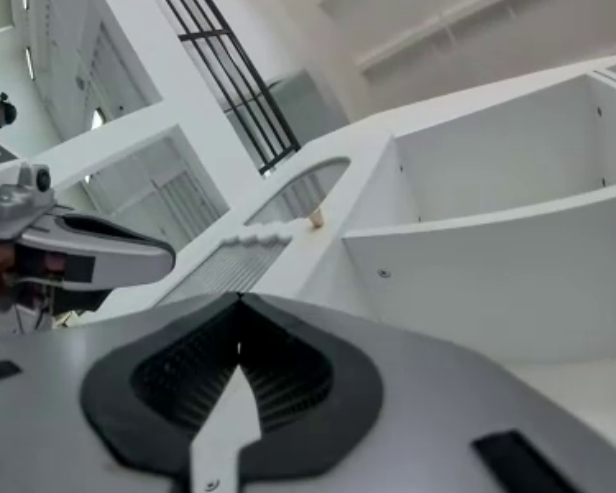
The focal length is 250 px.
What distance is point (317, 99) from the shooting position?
3452mm

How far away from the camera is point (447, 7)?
2.568 m

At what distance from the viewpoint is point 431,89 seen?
3626 mm

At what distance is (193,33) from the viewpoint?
5.207 ft

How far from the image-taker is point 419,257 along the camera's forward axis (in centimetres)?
27.1

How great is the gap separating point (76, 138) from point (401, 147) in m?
1.604

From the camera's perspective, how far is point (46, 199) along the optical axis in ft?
0.404

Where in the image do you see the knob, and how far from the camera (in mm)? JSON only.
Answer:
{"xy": [317, 219], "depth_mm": 316}

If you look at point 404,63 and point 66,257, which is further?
point 404,63

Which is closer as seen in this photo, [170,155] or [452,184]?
[452,184]

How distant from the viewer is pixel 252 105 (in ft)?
7.530

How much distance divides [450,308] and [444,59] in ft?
15.197

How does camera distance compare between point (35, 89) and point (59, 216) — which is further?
point (35, 89)

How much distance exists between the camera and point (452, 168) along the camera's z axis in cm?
47.8

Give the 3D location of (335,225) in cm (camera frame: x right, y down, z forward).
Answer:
(3.4, -2.4, 30.7)

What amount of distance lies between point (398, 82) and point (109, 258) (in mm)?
4935

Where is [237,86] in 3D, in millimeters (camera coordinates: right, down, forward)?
(-669, -1616, 2097)

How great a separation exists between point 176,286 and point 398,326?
0.341 m
